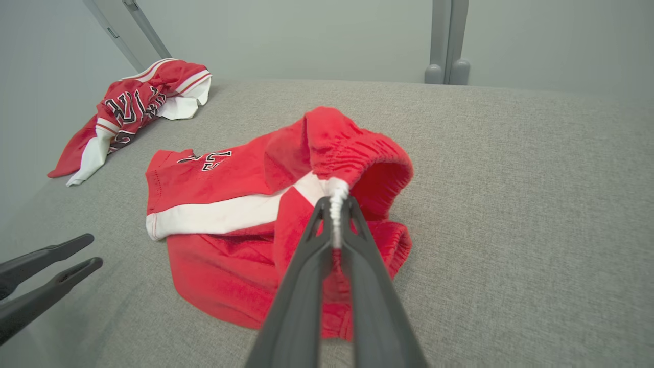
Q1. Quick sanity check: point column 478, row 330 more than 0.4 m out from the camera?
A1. No.

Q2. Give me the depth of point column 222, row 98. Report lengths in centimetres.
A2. 42.7 cm.

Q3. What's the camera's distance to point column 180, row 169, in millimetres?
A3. 245 mm.

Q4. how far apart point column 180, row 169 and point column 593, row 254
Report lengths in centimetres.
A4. 33.5 cm.

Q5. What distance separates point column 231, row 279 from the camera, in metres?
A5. 0.182 m.

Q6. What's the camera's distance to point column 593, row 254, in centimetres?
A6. 15.4 cm.

